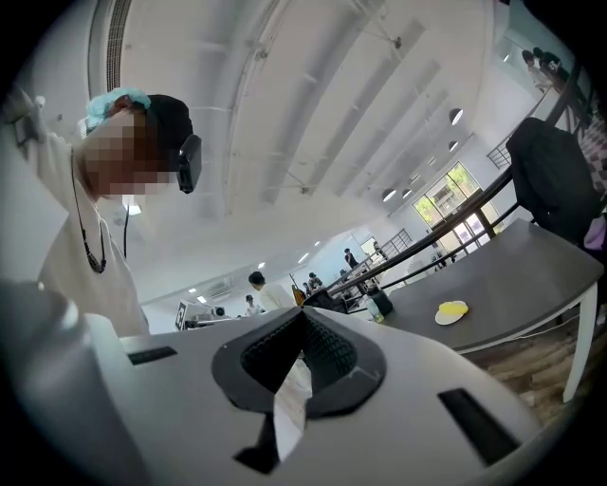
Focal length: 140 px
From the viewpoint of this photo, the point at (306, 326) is 9 centimeters away.
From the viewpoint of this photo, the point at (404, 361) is 5 centimeters away.
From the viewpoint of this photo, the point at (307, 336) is 9 centimeters away.
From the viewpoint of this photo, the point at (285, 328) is 8 centimeters away.
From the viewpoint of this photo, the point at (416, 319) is 50 centimeters away.
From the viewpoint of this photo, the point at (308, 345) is 9 centimeters away.
